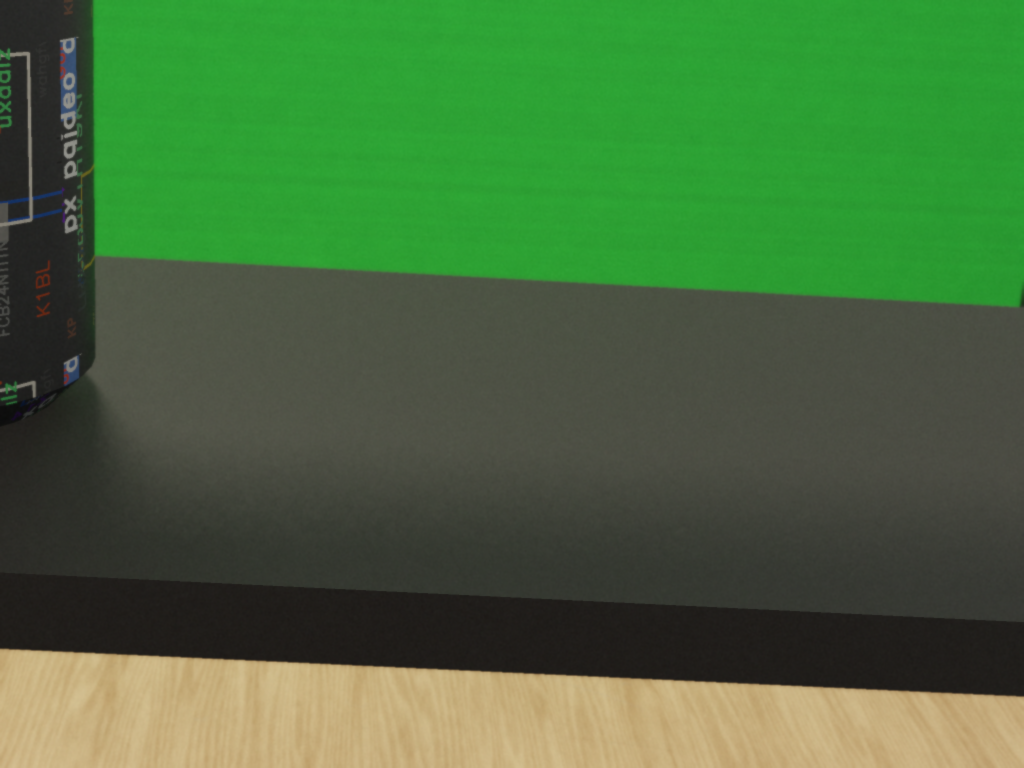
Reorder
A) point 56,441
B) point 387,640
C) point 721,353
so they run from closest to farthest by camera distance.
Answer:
point 387,640, point 56,441, point 721,353

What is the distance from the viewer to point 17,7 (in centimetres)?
26.9

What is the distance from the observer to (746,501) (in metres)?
0.281

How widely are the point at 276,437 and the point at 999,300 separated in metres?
0.798

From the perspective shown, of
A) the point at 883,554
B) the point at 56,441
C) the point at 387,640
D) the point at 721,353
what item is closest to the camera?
the point at 387,640

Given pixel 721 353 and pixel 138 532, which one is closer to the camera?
pixel 138 532

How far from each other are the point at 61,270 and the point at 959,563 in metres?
0.149

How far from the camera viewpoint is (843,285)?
101.3 centimetres

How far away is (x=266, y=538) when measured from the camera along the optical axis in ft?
0.833

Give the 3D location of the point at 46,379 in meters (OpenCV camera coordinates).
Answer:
(-0.076, -0.001, 0.291)

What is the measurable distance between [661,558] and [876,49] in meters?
0.769

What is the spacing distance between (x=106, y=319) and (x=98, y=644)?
13.0 cm

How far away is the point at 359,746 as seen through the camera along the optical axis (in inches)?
29.89

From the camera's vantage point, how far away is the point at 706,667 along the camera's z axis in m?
0.243

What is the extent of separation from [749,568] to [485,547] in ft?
0.125

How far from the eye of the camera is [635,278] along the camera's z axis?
1000mm

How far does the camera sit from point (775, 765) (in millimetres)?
766

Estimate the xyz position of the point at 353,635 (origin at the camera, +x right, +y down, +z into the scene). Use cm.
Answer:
(-2.2, 3.4, 24.1)

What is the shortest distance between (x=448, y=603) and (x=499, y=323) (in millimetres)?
142

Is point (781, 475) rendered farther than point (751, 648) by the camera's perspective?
Yes

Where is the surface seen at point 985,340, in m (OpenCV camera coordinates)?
(0.103, -0.009, 0.387)

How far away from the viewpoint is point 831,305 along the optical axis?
1.339 feet
